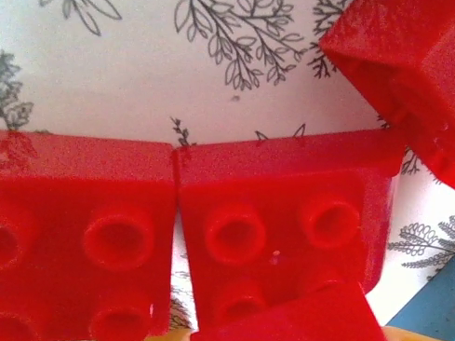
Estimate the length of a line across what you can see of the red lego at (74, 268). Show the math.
Actual size ≈ 3.5 cm
Endpoints: (74, 137), (74, 340)
Size in pixels = 340 − 137 = 203 px
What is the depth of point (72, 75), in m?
0.061
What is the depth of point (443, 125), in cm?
5.3
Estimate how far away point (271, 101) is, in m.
0.072
